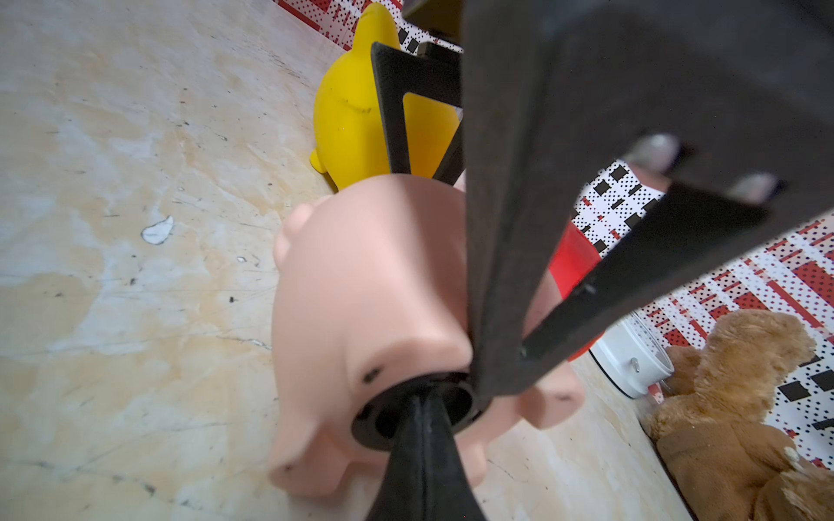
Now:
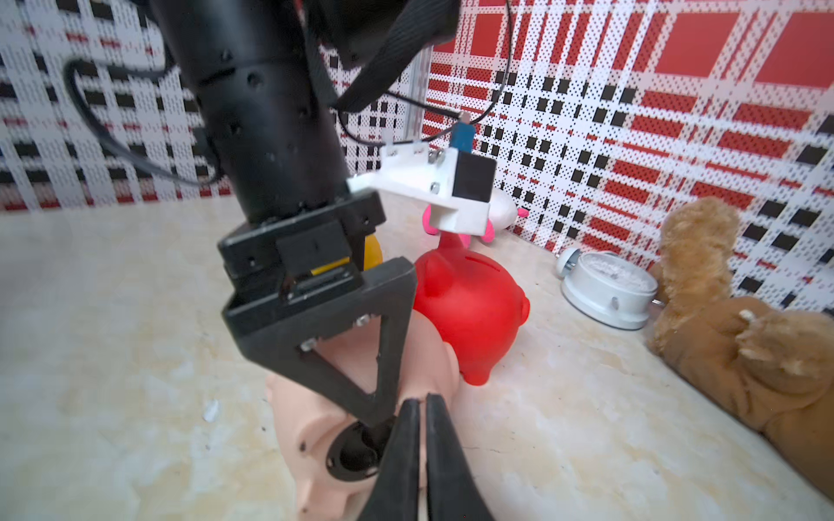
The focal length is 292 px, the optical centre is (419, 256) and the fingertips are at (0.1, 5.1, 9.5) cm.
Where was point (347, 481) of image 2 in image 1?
[361, 444]
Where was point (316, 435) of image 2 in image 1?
[406, 367]
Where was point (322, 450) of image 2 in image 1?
[378, 388]
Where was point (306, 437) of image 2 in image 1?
[388, 362]
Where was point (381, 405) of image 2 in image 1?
[522, 380]
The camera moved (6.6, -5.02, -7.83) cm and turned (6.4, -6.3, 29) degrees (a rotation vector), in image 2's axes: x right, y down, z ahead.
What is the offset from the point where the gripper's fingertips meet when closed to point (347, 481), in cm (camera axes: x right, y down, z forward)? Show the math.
Same point in image 1: (361, 444)
Lens distortion: small
Without the rotation = (361, 444) rotated by (-6.4, 6.3, -29) degrees = (504, 490)
Shift in x = 504 − 347 = 157 px
Pixels from centre = 504 − 419 = 85 px
Depth = (focal length × move right − pixels from centre × move ahead) ÷ shift = (292 × 6.6 − 85 × (-7.83)) ÷ 157 = (1927.2 − (-665.55)) ÷ 157 = 2592.75 ÷ 157 = 16.5 cm
Right of the camera ≈ -4.1 cm
Down from the camera ≈ 11.9 cm
From the fingertips = (right, down, depth) − fingertips = (-4.1, 11.9, 16.5) − (0.1, 5.1, 9.5) = (-4.2, 6.8, 7.0) cm
Would the fingertips close on that exact spot? no
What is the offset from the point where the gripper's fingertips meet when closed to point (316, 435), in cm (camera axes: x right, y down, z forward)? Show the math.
Same point in image 1: (406, 367)
Lens distortion: small
Without the rotation = (406, 367) rotated by (-6.4, 6.3, -29) degrees = (504, 390)
Shift in x = 504 − 316 = 188 px
Pixels from centre = 504 − 419 = 85 px
Depth = (focal length × move right − pixels from centre × move ahead) ÷ shift = (292 × 6.6 − 85 × (-7.83)) ÷ 188 = (1927.2 − (-665.55)) ÷ 188 = 2592.75 ÷ 188 = 13.8 cm
Right of the camera ≈ -4.9 cm
Down from the camera ≈ 7.9 cm
From the fingertips = (right, down, depth) − fingertips = (-4.9, 7.9, 13.8) − (0.1, 5.1, 9.5) = (-5.0, 2.8, 4.3) cm
Would the fingertips close on that exact spot? no
